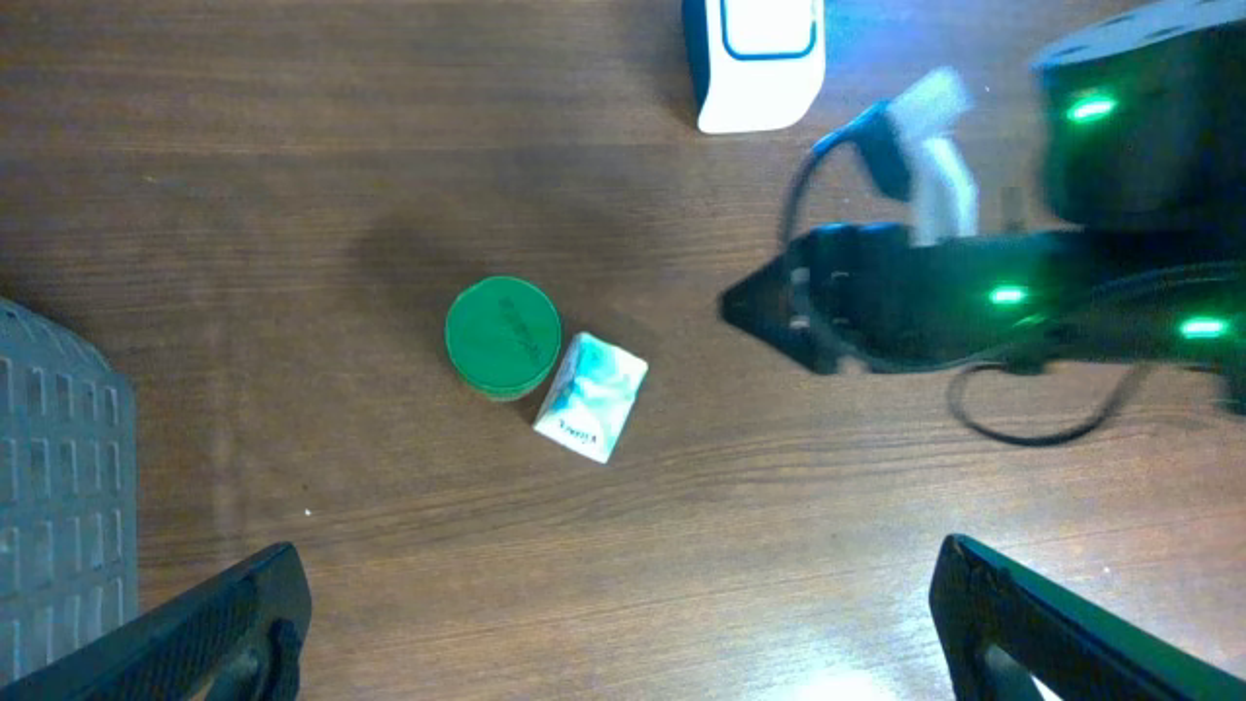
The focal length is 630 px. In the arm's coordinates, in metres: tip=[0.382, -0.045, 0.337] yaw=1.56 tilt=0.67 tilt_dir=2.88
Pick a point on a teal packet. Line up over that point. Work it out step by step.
Teal packet: pixel (598, 378)
Spot straight below the gripper: (526, 495)
Error right in the picture ≈ 0.043 m
Error up in the picture ≈ 0.076 m
Picture right, in the arm's axes = (cos(yaw), sin(yaw)) = (cos(1.56), sin(1.56)) = (0.011, 1.000)
Picture up, in the arm's axes = (-sin(yaw), cos(yaw)) = (-1.000, 0.011)
Move = error right × picture right + error up × picture up = 0.043 × (0.011, 1.000) + 0.076 × (-1.000, 0.011) = (-0.076, 0.044) m
Target = tip + move = (0.382, -0.045) + (-0.076, 0.044) = (0.306, -0.001) m
Distance to move = √((-0.076)² + 0.044²) = 0.088 m
Already lined up (within 0.02 m)? 0.088 ≥ 0.02, so no
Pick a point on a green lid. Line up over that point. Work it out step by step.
Green lid: pixel (503, 328)
Spot straight below the gripper: (526, 495)
Error right in the picture ≈ -0.020 m
Error up in the picture ≈ 0.097 m
Picture right, in the arm's axes = (cos(yaw), sin(yaw)) = (cos(1.56), sin(1.56)) = (0.011, 1.000)
Picture up, in the arm's axes = (-sin(yaw), cos(yaw)) = (-1.000, 0.011)
Move = error right × picture right + error up × picture up = -0.020 × (0.011, 1.000) + 0.097 × (-1.000, 0.011) = (-0.097, -0.019) m
Target = tip + move = (0.382, -0.045) + (-0.097, -0.019) = (0.285, -0.064) m
Distance to move = √((-0.097)² + (-0.019)²) = 0.099 m
Already lined up (within 0.02 m)? 0.099 ≥ 0.02, so no
